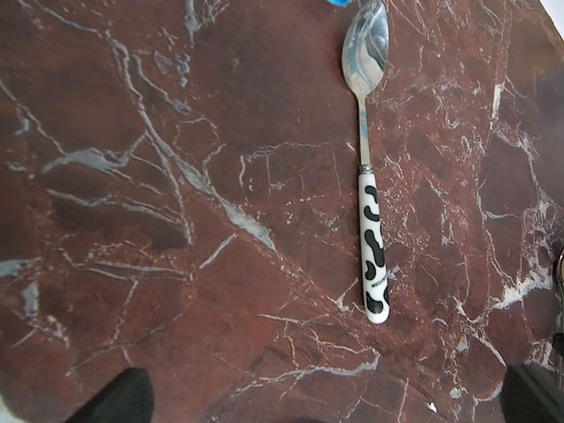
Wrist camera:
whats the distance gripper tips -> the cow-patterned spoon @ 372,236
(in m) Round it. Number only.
0.13
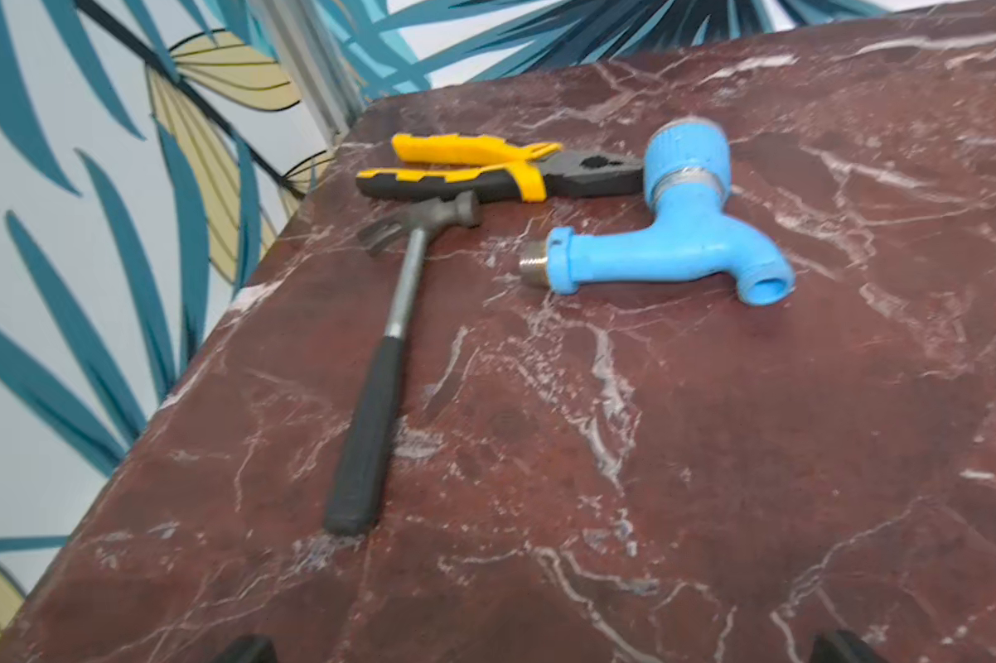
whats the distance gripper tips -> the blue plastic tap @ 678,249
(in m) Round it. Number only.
0.16
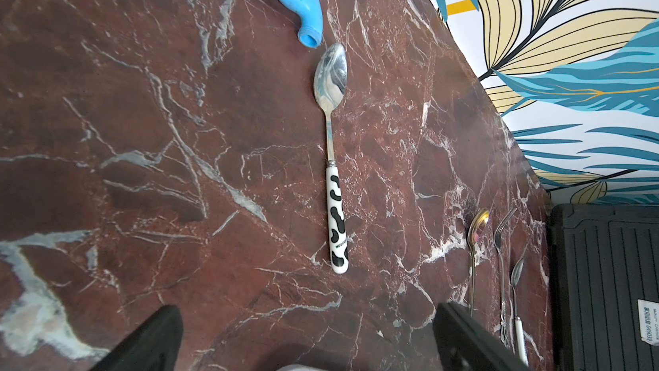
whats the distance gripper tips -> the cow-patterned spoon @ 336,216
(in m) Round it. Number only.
0.13
